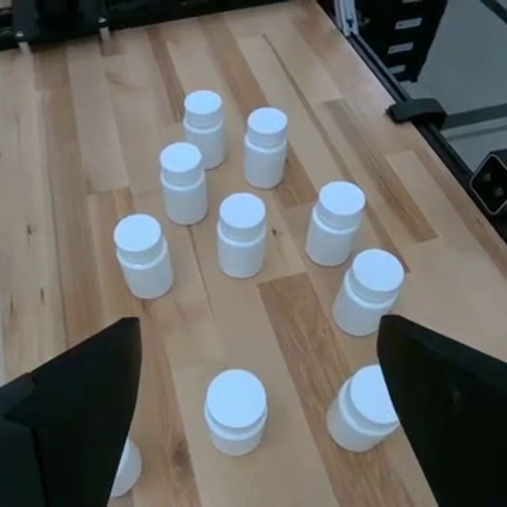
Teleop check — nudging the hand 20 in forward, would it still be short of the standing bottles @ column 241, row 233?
No

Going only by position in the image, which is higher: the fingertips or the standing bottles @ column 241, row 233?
The standing bottles @ column 241, row 233

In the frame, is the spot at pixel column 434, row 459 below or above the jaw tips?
Below

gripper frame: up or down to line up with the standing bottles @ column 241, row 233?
Down

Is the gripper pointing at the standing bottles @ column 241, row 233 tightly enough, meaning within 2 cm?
No

